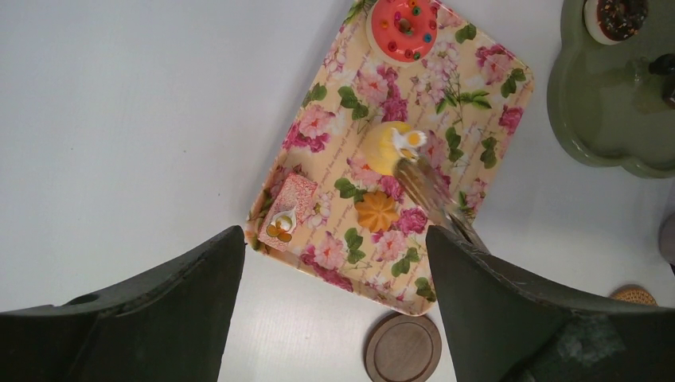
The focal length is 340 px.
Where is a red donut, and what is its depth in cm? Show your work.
Pixel: (401, 19)
Edge pixels: (367, 33), (436, 33)
Apparent size = 436 − 367 = 69 px
Real size ≈ 6.4 cm
Depth = focal length × real size ÷ apparent size = 340 × 6.4 ÷ 69 = 31.5 cm
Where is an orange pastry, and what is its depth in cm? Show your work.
Pixel: (376, 208)
Edge pixels: (373, 192), (380, 230)
Apparent size = √((380 − 373)² + (230 − 192)²) = 39 px
Real size ≈ 3.8 cm
Depth = focal length × real size ÷ apparent size = 340 × 3.8 ÷ 39 = 33.1 cm
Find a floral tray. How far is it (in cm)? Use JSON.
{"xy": [458, 95], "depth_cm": 36.0}
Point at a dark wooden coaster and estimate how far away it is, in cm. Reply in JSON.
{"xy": [401, 356], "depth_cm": 36.6}
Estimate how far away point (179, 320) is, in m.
0.087
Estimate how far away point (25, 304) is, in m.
0.283
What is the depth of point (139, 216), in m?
0.299
